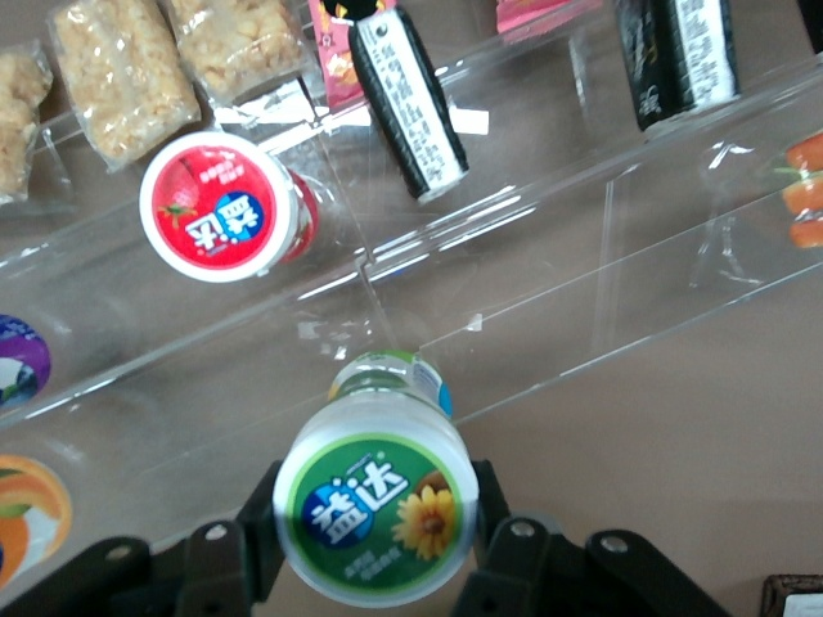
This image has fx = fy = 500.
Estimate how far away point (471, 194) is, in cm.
34.5
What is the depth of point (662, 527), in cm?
38.3
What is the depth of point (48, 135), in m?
0.327
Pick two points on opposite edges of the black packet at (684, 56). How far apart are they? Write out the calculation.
Physical size ~ 5.0 cm
Edges: (625, 65), (733, 50)
Size in pixels = sqrt((733 - 625)**2 + (65 - 50)**2) = 109 px
